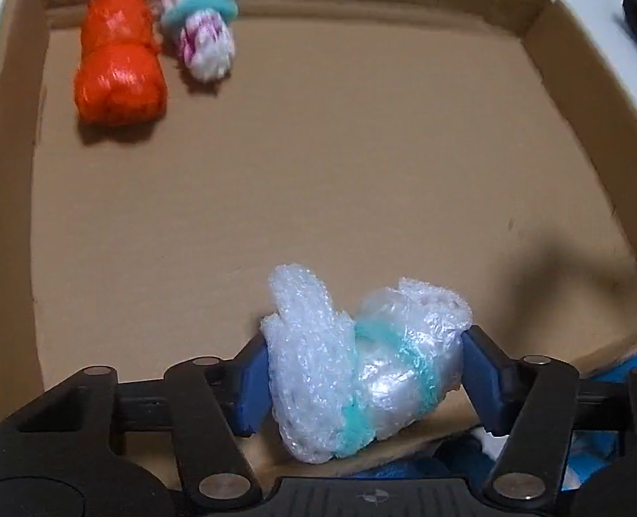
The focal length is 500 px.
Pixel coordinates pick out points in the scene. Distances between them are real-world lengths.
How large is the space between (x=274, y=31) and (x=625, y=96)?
207 mm

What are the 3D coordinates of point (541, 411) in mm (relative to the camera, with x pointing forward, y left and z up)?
(81, -39, -28)

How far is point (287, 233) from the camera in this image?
20.2 cm

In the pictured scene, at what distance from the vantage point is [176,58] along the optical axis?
221 millimetres

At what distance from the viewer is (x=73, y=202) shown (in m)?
0.181

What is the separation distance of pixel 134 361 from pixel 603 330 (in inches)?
8.58

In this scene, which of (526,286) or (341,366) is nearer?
(341,366)

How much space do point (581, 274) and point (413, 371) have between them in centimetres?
15.7

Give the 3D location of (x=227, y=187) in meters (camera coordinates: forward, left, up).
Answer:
(0.203, 0.038, 0.029)

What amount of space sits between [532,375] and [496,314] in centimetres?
11.6

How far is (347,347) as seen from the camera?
13.0cm

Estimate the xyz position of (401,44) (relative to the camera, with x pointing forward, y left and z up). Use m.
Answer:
(0.271, -0.047, 0.125)

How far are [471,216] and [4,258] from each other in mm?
200

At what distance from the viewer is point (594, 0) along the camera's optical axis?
1.341ft

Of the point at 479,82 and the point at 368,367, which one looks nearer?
the point at 368,367

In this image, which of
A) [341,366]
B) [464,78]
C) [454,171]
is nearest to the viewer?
[341,366]

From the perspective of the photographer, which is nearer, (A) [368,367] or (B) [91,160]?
(A) [368,367]

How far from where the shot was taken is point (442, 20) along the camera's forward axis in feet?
0.929

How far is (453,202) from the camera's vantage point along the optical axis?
0.233 meters

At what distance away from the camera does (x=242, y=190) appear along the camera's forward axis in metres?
0.205

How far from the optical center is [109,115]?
18.4 cm

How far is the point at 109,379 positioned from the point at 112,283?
90 millimetres

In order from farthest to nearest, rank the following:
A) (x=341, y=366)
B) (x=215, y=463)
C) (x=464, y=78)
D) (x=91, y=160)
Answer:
(x=464, y=78), (x=91, y=160), (x=341, y=366), (x=215, y=463)
